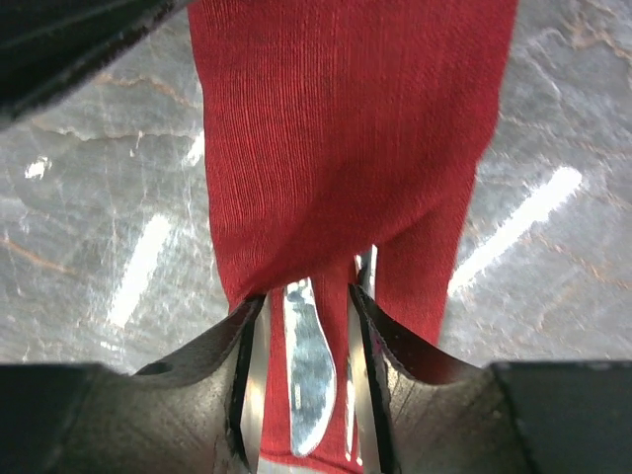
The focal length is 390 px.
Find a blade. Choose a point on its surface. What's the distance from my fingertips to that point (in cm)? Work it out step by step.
Where the fingertips would meet: pixel (309, 292), depth: about 14.9 cm
Blade: pixel (310, 359), depth: about 17.2 cm
Ahead = object depth - fingertip depth = 17.2 - 14.9 = 2.3 cm
Right of the fingertips: about 0.0 cm
Down from the fingertips: about 3.3 cm
Straight-line distance = sqrt(ahead^2 + right^2 + down^2) = sqrt(2.3^2 + 0.0^2 + 3.3^2) = 4.0 cm
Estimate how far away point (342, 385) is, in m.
0.182
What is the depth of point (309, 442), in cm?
20.3
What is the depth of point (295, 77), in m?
0.104
